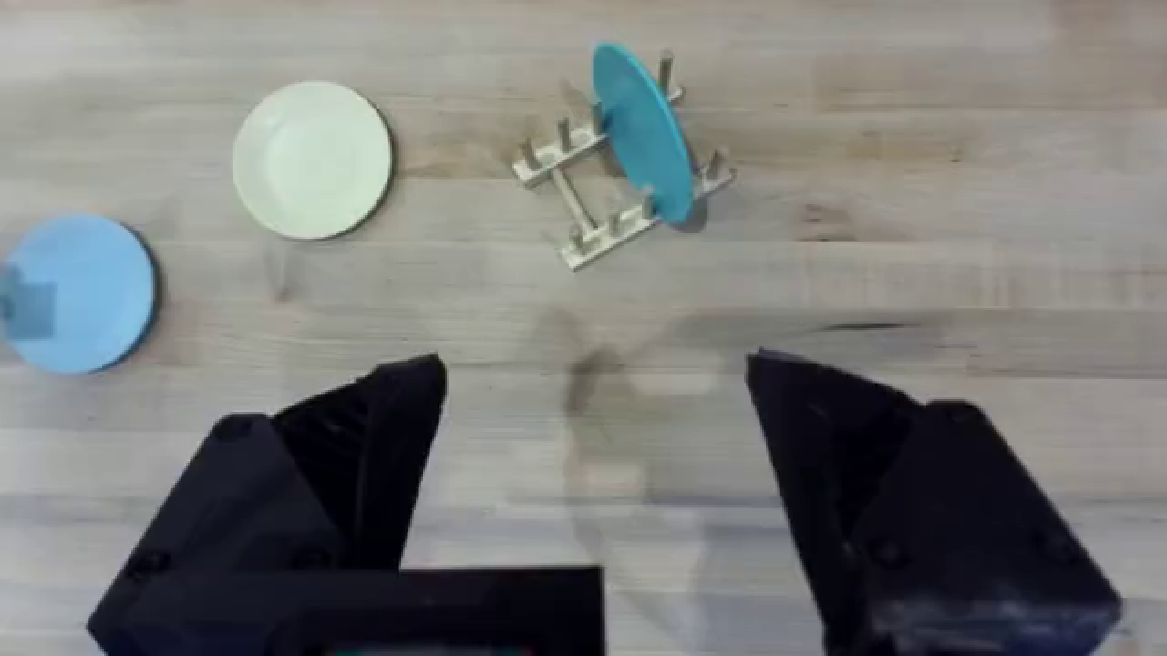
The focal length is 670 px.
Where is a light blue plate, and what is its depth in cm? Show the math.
Position in the image: (79, 265)
Opposite edges: (79, 215), (79, 372)
Apparent span = 372 − 215 = 157 px
Real span ≈ 11.4 cm
Distance = focal length × real span ÷ apparent span = 670 × 11.4 ÷ 157 = 48.6 cm
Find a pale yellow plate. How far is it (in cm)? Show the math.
Position in the image: (314, 146)
Opposite edges: (234, 160), (391, 160)
Apparent span = 391 − 234 = 157 px
Real span ≈ 11.4 cm
Distance = focal length × real span ÷ apparent span = 670 × 11.4 ÷ 157 = 48.6 cm
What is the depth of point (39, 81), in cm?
49.8
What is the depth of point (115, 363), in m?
0.48
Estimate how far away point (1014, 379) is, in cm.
44.3
